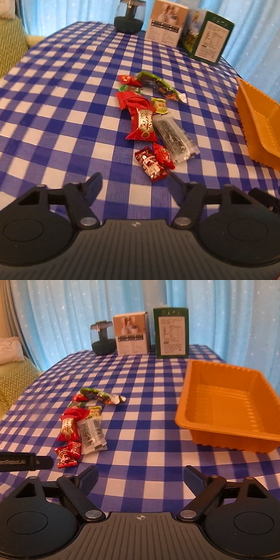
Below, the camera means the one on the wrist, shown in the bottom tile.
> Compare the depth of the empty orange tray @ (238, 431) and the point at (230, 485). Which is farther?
I think the empty orange tray @ (238, 431).
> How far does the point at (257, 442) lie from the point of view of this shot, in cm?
I'd say 20.4 cm.
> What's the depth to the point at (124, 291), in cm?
It's about 72.0 cm away.
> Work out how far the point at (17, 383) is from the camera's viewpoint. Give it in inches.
39.5 in.
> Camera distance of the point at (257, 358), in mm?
About 670 mm.
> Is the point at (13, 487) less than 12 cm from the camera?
No.
